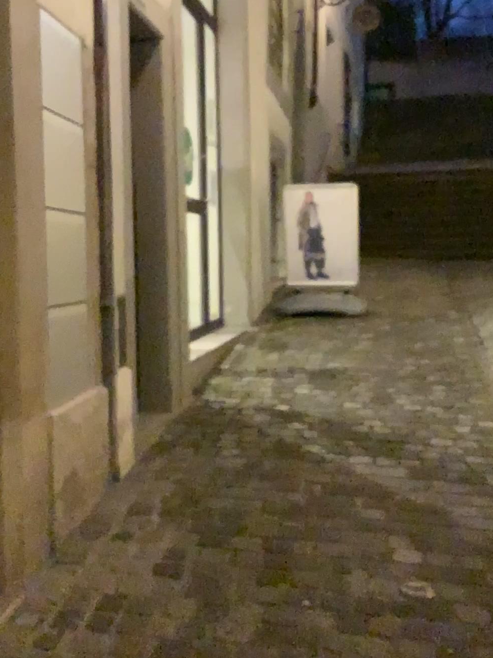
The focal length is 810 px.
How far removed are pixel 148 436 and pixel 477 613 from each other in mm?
1866

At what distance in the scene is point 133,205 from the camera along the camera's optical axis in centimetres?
383

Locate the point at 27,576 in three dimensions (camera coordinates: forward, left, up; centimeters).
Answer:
(248, 64, -72)

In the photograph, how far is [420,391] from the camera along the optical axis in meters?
4.55

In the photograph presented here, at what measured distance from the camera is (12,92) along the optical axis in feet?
7.68

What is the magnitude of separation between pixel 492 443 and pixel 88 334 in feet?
6.20

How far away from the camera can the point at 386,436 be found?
380cm

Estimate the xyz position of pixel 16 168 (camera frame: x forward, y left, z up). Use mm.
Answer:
(2370, 668, 469)

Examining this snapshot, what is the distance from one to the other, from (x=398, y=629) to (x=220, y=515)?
879 millimetres

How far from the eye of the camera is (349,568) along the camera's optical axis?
2.55 metres

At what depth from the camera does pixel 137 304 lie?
4.00m

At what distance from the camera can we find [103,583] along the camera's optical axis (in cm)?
247

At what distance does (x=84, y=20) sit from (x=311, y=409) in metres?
2.22

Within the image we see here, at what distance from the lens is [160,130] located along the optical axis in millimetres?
4194

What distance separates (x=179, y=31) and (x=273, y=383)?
2106 millimetres

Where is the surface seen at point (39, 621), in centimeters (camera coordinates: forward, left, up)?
(229, 56, -79)

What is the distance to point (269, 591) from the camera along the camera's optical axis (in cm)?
242

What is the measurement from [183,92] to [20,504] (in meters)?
2.94
